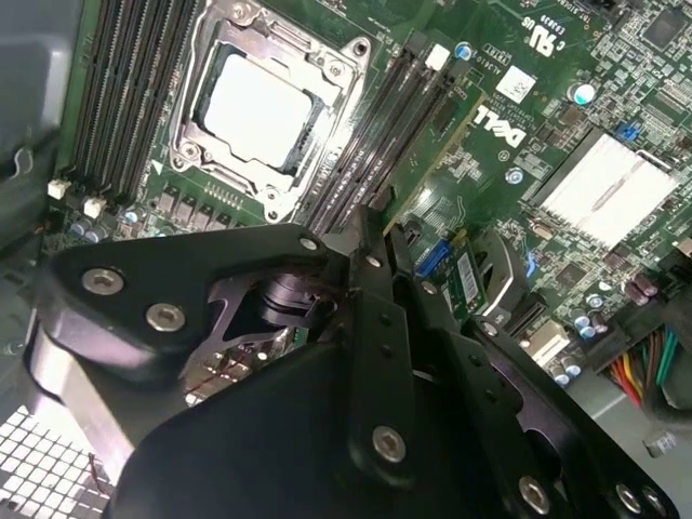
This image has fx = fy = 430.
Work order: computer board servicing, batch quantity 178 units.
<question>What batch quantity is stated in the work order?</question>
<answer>178 units</answer>
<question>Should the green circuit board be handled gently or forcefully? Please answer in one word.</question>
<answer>Gently</answer>
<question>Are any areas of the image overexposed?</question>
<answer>Yes, some shiny metal surfaces are washed out to nearly pure white.</answer>
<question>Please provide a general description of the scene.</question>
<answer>A black robotic gripper with visible metal screws extends over the inside of a computer. Beneath it lies a green circuit board with a processor area, long dark memory slots and many small components. Coloured wires are visible at the right, and a light-coloured grid appears at the lower left.</answer>
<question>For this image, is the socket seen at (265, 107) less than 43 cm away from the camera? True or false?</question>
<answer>True.</answer>
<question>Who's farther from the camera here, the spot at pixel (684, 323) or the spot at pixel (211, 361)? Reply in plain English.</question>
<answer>Between the spot at pixel (684, 323) and the spot at pixel (211, 361), the more distant from the lens is the spot at pixel (211, 361).</answer>
